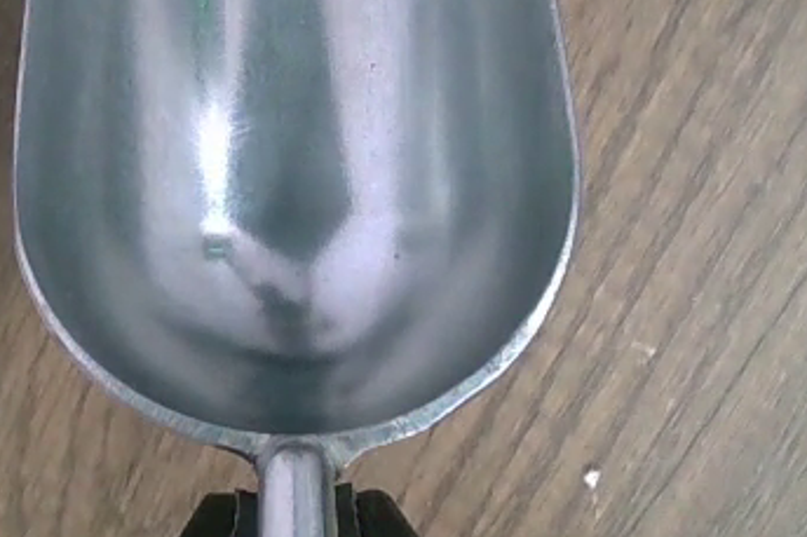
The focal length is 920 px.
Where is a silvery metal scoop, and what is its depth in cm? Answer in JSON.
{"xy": [296, 155], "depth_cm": 10.4}
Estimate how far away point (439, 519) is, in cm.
23.2
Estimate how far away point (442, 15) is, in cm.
10.4
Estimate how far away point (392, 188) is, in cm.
10.2
